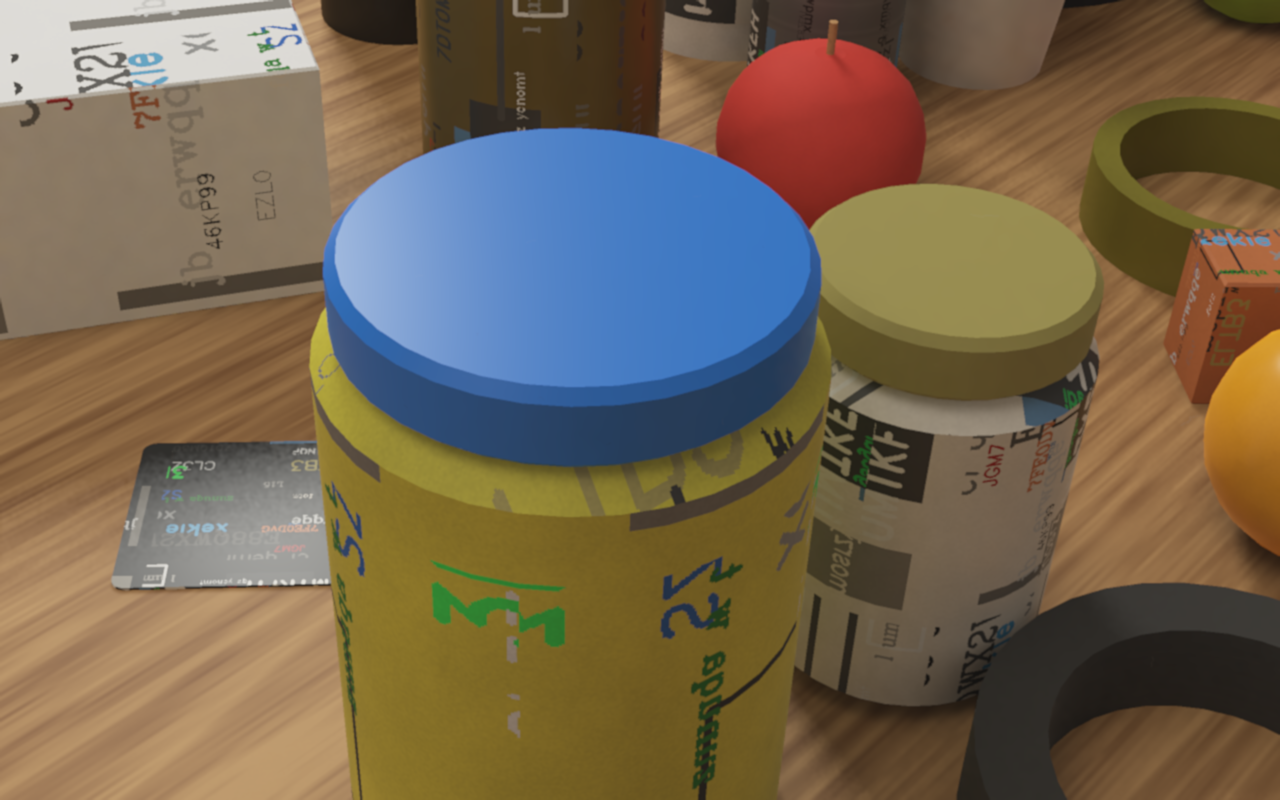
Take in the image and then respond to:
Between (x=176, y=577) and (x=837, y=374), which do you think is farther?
(x=176, y=577)

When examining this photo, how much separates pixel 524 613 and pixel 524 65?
0.836 feet

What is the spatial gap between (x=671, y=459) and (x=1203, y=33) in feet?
1.596

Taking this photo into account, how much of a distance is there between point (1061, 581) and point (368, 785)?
0.185m

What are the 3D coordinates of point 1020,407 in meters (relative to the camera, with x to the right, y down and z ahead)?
(0.074, 0.001, 0.338)

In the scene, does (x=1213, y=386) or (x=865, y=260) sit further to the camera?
(x=1213, y=386)

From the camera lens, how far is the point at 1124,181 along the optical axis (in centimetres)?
53.1

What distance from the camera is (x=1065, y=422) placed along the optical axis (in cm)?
34.4

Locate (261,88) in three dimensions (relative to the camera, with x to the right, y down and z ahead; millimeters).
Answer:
(-101, -83, 465)

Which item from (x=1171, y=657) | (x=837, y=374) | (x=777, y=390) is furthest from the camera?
(x=1171, y=657)

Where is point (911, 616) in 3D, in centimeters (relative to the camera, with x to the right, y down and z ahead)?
(5.7, 4.6, 36.5)

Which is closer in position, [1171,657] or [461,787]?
[461,787]

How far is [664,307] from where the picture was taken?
0.266 meters

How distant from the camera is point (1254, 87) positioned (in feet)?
2.090

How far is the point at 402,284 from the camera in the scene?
0.268 m

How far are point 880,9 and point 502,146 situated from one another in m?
0.296

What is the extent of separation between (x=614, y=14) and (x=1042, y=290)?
7.56 inches

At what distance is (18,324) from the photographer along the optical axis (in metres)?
0.484

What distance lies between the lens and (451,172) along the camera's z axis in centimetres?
29.6

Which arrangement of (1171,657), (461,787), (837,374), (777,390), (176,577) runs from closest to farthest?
(777,390)
(461,787)
(837,374)
(1171,657)
(176,577)

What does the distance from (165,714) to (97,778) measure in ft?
0.069

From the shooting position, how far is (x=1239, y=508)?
16.44 inches

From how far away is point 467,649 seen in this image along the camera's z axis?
0.912ft
